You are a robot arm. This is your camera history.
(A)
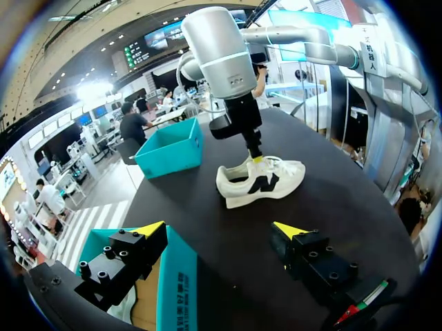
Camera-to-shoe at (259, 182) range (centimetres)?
38.8
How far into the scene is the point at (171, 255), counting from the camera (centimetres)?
21.8
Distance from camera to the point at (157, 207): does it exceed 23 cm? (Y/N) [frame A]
Y.
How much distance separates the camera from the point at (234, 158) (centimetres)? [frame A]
64.6
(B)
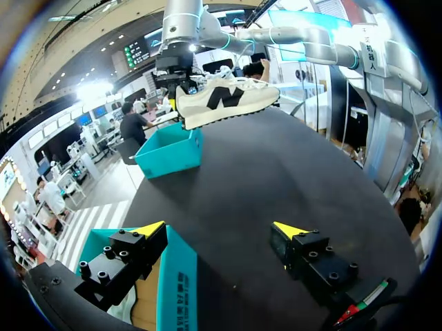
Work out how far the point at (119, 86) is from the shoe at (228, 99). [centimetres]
797.9
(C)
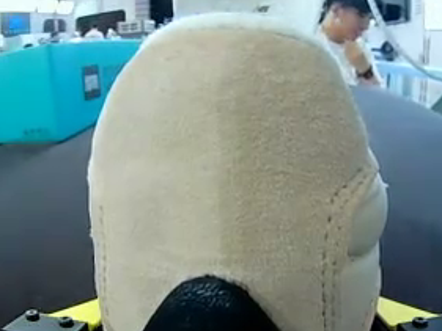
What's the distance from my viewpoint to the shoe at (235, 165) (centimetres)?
6.4
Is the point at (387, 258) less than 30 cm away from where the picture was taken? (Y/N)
Y.
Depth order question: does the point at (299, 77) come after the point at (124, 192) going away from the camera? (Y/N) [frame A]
Y.
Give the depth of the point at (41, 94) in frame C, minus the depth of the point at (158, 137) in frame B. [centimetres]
-51.2
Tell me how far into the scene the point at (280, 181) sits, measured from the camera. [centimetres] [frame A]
39.6
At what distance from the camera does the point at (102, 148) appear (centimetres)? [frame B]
428.0
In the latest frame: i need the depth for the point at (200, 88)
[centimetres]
6.4
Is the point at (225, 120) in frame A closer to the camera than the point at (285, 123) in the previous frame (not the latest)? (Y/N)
Y.
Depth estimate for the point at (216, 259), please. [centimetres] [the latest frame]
6.5
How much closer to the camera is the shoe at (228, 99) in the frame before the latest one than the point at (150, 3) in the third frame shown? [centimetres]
553.0
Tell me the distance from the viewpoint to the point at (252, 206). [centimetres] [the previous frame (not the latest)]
41.8
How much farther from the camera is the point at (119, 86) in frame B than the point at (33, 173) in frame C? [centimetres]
479.6
